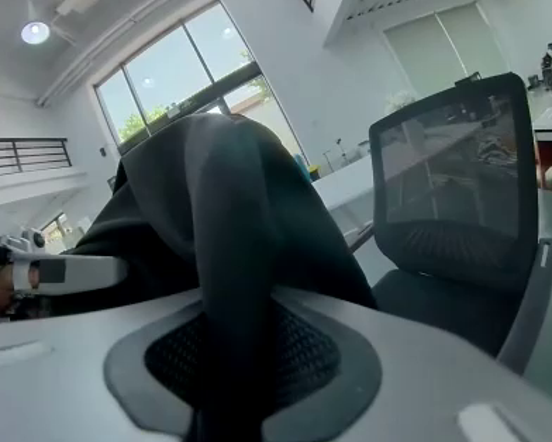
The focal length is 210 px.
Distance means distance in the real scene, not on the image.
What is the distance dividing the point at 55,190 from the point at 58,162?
0.871 metres

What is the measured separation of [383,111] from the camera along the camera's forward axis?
128.07 inches

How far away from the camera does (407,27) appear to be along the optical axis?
108.05 inches

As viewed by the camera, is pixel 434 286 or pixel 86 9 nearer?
pixel 434 286

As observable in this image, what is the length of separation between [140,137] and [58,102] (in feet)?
8.954

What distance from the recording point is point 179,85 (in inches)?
135.42

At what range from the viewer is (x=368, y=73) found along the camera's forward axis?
3.069m

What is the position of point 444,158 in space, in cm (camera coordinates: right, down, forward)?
(44.8, -14.6, 47.9)

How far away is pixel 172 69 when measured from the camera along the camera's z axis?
10.913 ft

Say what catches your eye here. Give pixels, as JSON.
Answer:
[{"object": "chair", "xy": [458, 209]}, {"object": "bag", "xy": [227, 293]}]

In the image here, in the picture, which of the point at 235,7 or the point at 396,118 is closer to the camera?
the point at 396,118

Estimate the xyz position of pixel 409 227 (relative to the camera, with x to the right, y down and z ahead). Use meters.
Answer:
(0.405, 0.030, 0.614)

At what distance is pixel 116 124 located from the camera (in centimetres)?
368.7

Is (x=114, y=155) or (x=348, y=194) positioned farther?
(x=114, y=155)

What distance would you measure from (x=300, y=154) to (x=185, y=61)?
3015 millimetres

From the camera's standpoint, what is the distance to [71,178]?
347.0 cm

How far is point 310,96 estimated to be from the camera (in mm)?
3251

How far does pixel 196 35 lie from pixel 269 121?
2401 mm
